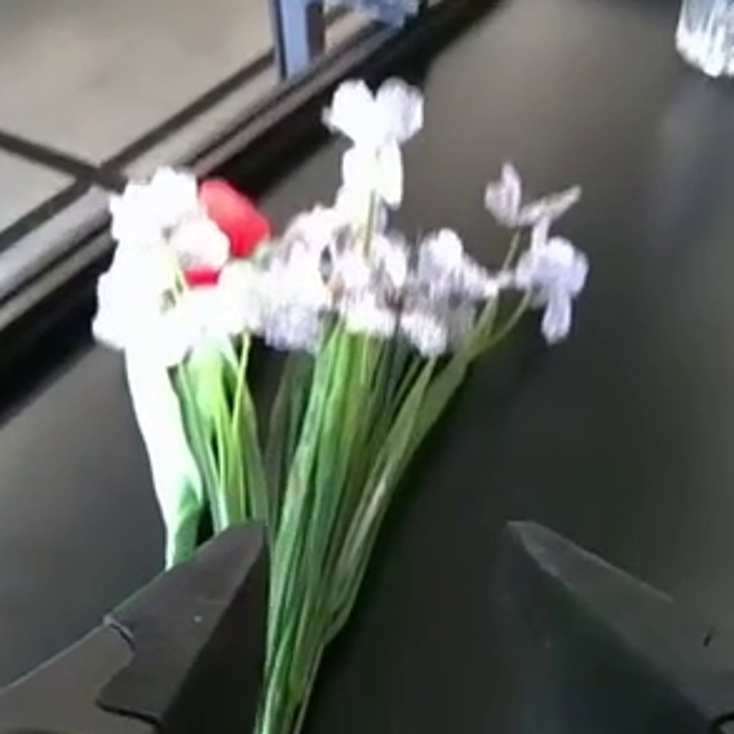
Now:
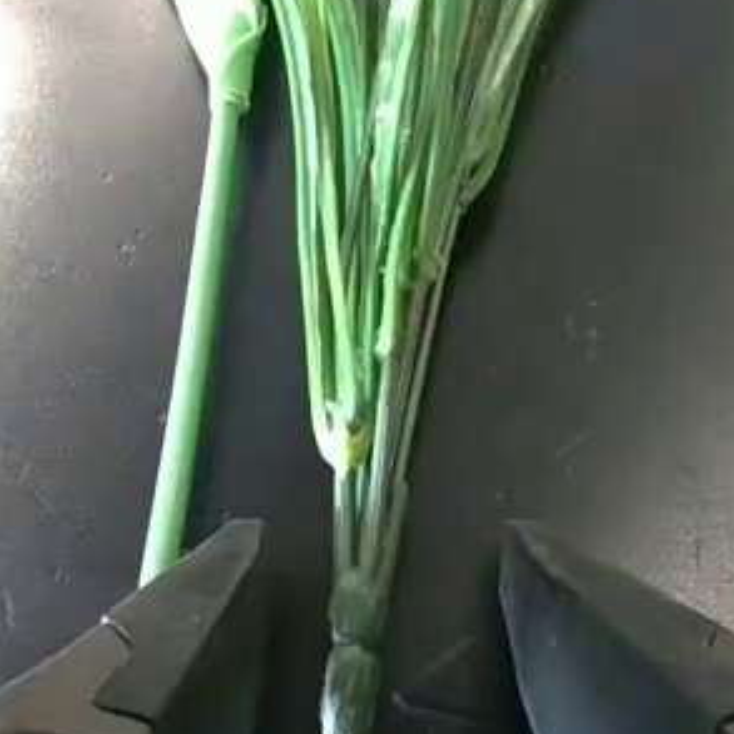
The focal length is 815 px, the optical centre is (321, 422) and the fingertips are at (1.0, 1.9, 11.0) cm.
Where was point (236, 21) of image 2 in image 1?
[187, 491]
